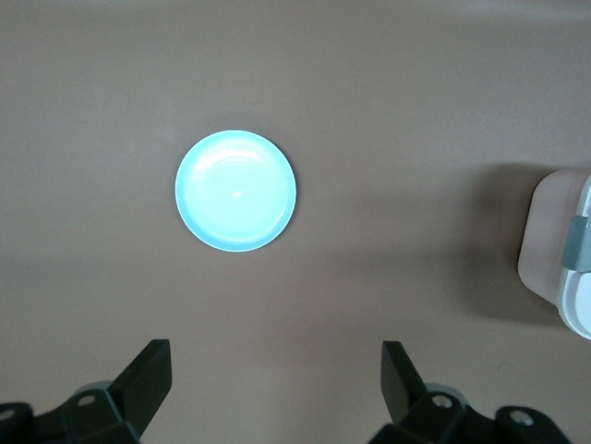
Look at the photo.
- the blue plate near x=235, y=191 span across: 19 centimeters.
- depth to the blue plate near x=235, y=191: 56 centimeters.
